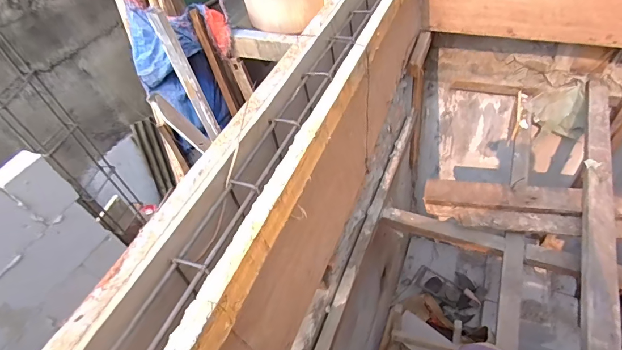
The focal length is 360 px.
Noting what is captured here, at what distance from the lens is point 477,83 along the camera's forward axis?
170.9 centimetres

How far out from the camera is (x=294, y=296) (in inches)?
28.73

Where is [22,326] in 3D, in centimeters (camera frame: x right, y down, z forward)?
(-90.5, 48.3, 123.9)

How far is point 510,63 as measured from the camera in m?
1.577

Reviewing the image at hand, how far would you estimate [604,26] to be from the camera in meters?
1.193

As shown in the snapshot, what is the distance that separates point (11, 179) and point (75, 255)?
35.2 centimetres

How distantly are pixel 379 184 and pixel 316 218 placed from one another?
60.8cm

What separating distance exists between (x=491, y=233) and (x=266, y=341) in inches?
33.21

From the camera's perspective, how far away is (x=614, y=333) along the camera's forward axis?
764mm

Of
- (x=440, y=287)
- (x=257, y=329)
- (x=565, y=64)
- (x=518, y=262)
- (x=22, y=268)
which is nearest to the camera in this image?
(x=257, y=329)

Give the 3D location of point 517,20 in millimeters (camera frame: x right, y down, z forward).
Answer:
(788, -586, 1317)

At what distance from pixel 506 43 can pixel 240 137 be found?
138.2 centimetres

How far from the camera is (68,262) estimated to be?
134.4 centimetres

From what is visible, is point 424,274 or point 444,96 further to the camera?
point 424,274

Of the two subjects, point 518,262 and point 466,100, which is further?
point 466,100

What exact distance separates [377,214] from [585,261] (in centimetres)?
62.6

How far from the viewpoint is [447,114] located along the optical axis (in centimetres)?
191.0

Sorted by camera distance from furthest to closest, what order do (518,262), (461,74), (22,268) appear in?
(461,74) > (22,268) > (518,262)

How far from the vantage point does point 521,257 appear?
1.076m

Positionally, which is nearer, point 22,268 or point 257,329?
point 257,329

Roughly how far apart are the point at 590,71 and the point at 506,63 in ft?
1.083

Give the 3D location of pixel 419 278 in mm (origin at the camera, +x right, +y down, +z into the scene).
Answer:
(780, 741, 2500)

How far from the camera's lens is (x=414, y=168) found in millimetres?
2211
